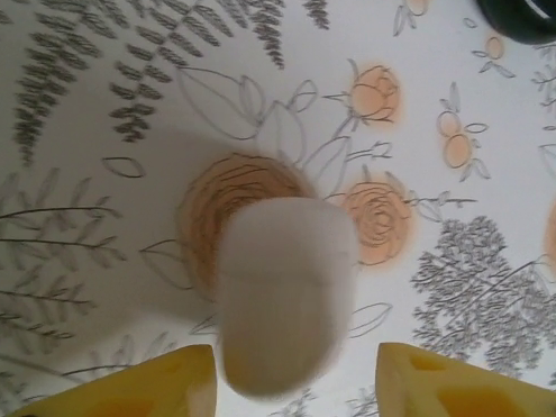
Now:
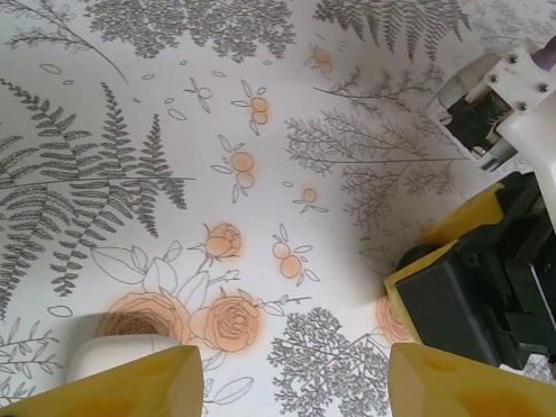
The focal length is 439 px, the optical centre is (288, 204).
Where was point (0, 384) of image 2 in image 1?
[24, 275]
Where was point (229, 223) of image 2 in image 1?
[386, 66]
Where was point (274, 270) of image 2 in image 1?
[436, 152]
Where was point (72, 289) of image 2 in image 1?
[144, 132]
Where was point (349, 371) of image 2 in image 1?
[505, 308]
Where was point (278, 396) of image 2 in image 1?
[418, 332]
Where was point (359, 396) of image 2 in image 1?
[511, 342]
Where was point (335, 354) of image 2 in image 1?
[492, 284]
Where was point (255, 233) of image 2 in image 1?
[419, 90]
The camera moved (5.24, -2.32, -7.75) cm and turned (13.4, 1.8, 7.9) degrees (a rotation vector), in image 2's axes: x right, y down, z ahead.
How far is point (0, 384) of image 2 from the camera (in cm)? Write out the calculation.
Match in image 1: (24, 275)
Lens distortion: small
Corrected for the turn = (24, 275) rotated by (-13.4, -1.8, -7.9) degrees = (4, 431)
Shift in y = 431 - 384 = 47 px
Pixels from centre = 431 - 204 = 227 px
Depth = (focal length · move down - pixels from centre · move ahead) / shift = (439 · (-2.32) - 227 · (-7.75)) / 47 = (-1018.48 - (-1759.25)) / 47 = 740.77 / 47 = 15.8 cm
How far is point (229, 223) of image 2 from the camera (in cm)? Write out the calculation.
Match in image 1: (386, 66)
Lens distortion: small
Corrected for the turn = (386, 66) rotated by (-13.4, -1.8, -7.9) degrees = (355, 163)
Shift in x = 355 - 229 = 126 px
Pixels from centre = 355 - 288 = 67 px
Depth = (focal length · move right - pixels from centre · move ahead) / shift = (439 · 5.24 - 67 · (-7.75)) / 126 = (2300.36 - (-519.25)) / 126 = 2819.61 / 126 = 22.4 cm
